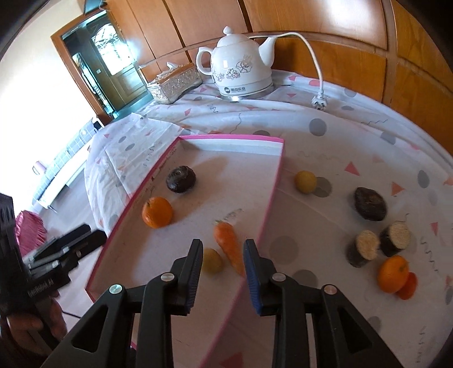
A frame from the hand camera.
Prompt: To give the carrot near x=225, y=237 more sideways clearance from the small yellow fruit near x=305, y=180, which way should the carrot be slid in the image, left or right?
Response: left

Prompt: If the arm must stay on the far side of the dark fruit near x=181, y=179 from the small yellow fruit near x=305, y=180, which side of the dark fruit near x=181, y=179 should it be on, right or left?
Response: left

